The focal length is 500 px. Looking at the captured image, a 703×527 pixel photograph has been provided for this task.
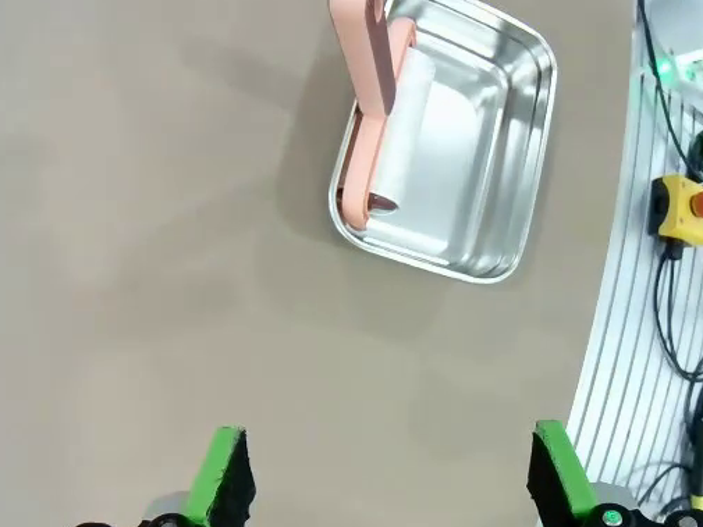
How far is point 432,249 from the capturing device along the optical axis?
1.126 feet

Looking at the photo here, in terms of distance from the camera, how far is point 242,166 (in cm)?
31.6

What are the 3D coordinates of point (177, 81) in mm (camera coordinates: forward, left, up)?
(307, 115, 121)

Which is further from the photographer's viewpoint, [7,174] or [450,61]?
[450,61]

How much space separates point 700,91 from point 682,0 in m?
0.140

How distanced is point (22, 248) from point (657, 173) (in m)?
0.706

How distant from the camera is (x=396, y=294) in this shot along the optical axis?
1.114 feet

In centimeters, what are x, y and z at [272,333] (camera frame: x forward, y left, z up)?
(31.8, 5.1, -4.4)

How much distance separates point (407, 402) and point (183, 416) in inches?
5.97

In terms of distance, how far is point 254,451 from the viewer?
312 mm

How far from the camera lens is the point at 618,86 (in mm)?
397

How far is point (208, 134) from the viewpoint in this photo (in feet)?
1.022

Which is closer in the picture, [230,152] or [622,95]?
[230,152]

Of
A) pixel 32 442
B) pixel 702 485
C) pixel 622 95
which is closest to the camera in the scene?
pixel 32 442

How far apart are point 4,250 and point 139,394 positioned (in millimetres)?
131

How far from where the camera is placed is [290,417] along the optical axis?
31.9 centimetres

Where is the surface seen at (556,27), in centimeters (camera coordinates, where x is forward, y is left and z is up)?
(38.2, -17.3, 20.9)

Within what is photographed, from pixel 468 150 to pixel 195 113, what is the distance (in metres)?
0.191

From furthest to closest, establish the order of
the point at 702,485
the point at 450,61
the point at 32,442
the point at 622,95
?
the point at 702,485 → the point at 622,95 → the point at 450,61 → the point at 32,442

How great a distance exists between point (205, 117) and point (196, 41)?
0.057 m

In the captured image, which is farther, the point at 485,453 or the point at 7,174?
the point at 485,453

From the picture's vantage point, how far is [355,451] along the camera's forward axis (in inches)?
12.95

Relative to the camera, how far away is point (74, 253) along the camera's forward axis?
288mm
